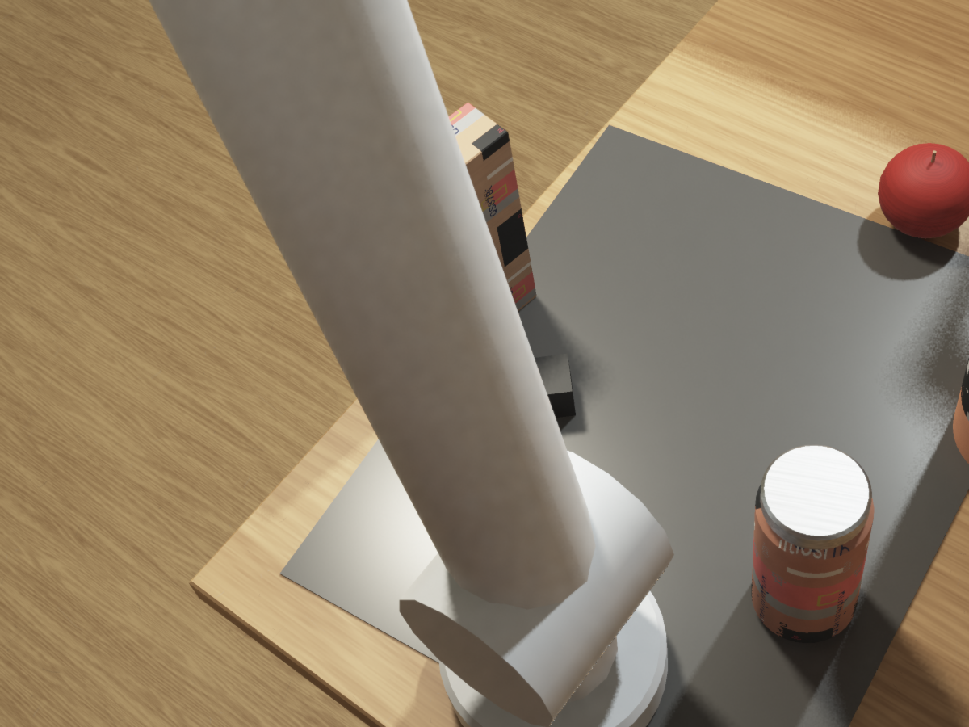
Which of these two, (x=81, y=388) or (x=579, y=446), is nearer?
(x=579, y=446)

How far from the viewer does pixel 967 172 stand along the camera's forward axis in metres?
1.021

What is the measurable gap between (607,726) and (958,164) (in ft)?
1.537

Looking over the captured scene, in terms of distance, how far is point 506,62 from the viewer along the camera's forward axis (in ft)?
7.457

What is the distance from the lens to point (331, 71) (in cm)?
48.7

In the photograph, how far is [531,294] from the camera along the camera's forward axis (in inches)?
42.18

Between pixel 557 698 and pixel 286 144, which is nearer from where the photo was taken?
pixel 286 144

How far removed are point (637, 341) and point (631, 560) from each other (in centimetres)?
28.5

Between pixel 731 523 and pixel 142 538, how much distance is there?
1.115 meters

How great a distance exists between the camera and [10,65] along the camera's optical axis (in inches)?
95.37

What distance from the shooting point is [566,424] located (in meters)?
1.014

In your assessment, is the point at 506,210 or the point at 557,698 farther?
the point at 506,210

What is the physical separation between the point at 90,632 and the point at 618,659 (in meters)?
1.114

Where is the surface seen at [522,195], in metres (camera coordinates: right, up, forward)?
(0.056, 0.244, 2.118)

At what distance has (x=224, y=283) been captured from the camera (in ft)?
6.895

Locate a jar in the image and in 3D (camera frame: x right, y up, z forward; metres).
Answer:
[810,542], at (0.177, -0.097, 0.790)

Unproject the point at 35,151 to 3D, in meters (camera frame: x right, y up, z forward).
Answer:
(-0.712, 0.336, 2.303)

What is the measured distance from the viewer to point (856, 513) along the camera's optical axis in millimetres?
791
